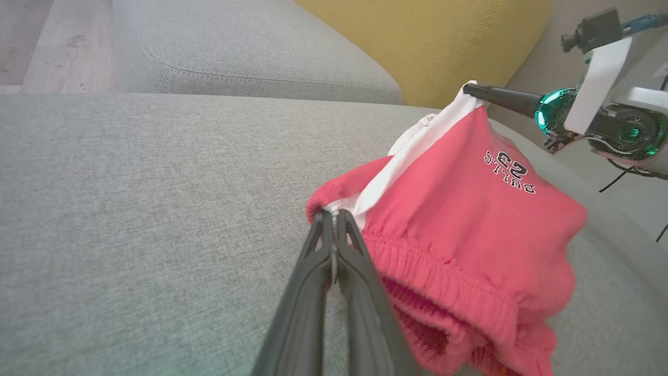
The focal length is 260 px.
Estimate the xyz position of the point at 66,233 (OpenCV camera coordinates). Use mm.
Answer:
(-118, 15, 106)

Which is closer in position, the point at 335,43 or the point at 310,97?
the point at 310,97

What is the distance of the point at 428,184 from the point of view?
0.15 m

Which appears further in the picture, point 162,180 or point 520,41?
point 520,41

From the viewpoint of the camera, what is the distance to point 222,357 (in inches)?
3.73

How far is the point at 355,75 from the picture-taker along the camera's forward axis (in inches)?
20.68

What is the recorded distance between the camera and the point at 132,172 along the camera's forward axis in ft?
0.46

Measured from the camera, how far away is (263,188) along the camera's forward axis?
161mm

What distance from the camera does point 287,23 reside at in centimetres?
55.4

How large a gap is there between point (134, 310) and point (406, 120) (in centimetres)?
33.2

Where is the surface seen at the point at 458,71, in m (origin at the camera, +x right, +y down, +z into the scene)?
(0.298, -0.305, 0.599)

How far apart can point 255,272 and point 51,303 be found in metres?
0.07

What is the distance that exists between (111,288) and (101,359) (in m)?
0.03

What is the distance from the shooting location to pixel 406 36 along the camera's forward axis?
0.66 metres

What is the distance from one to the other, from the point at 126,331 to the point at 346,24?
95.6 cm

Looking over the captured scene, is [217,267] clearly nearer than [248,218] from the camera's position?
Yes

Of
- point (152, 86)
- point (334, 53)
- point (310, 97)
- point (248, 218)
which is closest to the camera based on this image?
point (248, 218)

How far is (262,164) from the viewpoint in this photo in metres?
0.18

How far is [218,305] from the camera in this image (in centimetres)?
10.7

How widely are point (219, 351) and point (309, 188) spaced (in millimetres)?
105

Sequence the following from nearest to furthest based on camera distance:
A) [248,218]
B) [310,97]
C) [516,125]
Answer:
[248,218] → [310,97] → [516,125]

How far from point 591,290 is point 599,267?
0.185 ft

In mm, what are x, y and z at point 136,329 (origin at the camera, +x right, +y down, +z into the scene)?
(-73, 48, 92)
